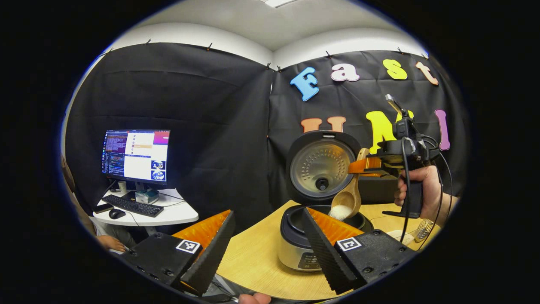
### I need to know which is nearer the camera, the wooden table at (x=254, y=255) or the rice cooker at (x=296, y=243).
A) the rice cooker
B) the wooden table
A) the rice cooker

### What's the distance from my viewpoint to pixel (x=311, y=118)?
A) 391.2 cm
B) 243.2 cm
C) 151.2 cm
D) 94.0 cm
D) 94.0 cm

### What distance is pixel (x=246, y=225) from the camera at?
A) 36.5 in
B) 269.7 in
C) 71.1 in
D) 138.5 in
A) 36.5 in

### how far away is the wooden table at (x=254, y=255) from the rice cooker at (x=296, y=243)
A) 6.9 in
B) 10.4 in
A) 6.9 in

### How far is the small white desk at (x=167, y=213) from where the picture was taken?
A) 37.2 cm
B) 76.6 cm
A) 37.2 cm

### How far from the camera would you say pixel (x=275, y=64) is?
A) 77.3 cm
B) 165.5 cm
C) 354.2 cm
B) 165.5 cm

